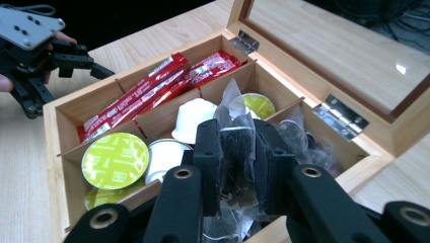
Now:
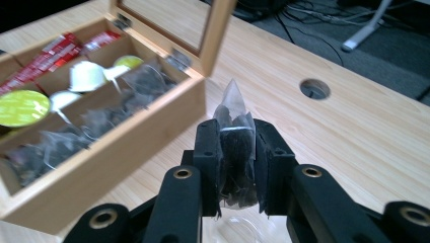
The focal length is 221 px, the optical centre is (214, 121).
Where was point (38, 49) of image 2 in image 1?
[144, 73]
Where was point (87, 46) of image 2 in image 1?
[197, 70]
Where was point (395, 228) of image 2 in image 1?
on the gripper
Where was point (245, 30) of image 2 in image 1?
[403, 58]
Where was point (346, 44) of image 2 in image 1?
out of view
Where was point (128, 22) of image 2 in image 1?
[254, 44]
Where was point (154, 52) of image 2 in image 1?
[297, 96]
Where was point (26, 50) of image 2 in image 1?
[131, 73]
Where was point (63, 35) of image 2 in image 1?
[171, 57]
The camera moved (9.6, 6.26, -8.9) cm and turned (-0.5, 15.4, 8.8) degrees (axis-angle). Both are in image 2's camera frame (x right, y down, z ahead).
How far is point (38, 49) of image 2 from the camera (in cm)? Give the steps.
Same point in image 1: (144, 73)
Lens distortion: small
With the camera's turn undone = (144, 73) rotated by (0.5, -15.4, -8.8) degrees = (62, 82)
Parallax in y = 82 - 49 = 33 px
Pixels from centre = 82 - 121 = -39 px
Depth = (focal length · move down - pixels from centre · move ahead) / parallax = (221 · 6.26 - (-39) · (-8.9)) / 33 = (1383.46 - 347.1) / 33 = 1036.36 / 33 = 31.4 cm
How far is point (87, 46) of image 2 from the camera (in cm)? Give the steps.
Same point in image 1: (197, 70)
Lens distortion: small
With the camera's turn undone = (197, 70) rotated by (0.5, -15.4, -8.8) degrees = (126, 73)
Parallax in x = 126 - 87 = 39 px
Pixels from centre = 126 - 214 = -88 px
Depth = (focal length · move right - pixels from centre · move ahead) / parallax = (221 · 9.6 - (-88) · (-8.9)) / 39 = (2121.6 - 783.2) / 39 = 1338.4 / 39 = 34.3 cm
